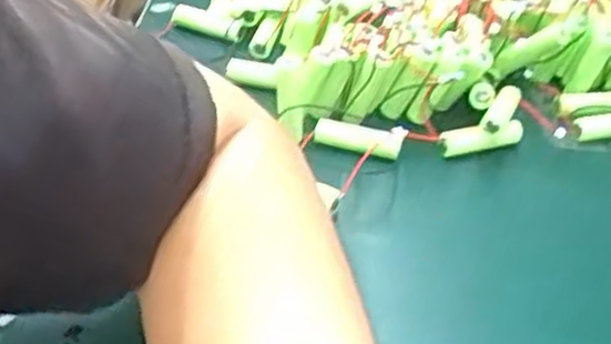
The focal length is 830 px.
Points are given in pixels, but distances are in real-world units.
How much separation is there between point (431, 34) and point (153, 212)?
0.268 metres

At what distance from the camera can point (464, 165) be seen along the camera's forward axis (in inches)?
18.93

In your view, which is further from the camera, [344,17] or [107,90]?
[344,17]

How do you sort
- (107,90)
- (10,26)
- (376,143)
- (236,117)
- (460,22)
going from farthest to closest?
(460,22) > (376,143) > (236,117) > (107,90) > (10,26)

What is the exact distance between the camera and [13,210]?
243mm

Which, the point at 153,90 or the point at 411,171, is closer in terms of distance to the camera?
the point at 153,90

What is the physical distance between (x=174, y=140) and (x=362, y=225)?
18.4cm

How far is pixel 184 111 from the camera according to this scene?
11.57 inches

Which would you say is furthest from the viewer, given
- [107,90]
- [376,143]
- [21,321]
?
[376,143]

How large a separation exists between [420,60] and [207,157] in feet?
0.699

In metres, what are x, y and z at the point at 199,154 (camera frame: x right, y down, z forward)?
(-0.038, -0.006, 0.296)

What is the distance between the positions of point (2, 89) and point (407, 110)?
11.95 inches

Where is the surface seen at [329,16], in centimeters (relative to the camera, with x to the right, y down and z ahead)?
(1.5, -9.5, 50.3)

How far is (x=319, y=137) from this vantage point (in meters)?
0.476

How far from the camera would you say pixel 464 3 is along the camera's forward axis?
514mm

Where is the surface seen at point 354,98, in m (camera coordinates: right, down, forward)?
(0.029, -0.043, 0.487)

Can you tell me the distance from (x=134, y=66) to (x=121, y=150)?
3.0cm

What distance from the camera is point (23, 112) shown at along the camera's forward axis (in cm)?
23.9

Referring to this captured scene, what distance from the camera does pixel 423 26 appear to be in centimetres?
50.4

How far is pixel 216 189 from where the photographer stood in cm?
30.0

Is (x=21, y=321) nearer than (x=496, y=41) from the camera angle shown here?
Yes

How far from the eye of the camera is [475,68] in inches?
19.18
